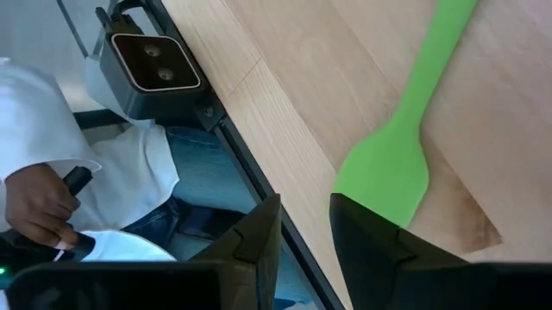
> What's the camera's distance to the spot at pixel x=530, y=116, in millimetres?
100
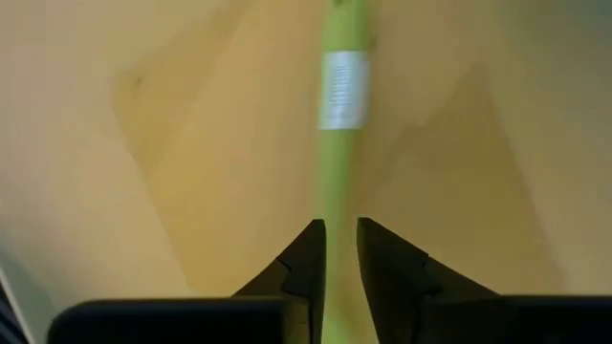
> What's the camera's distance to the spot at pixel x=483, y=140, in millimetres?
120
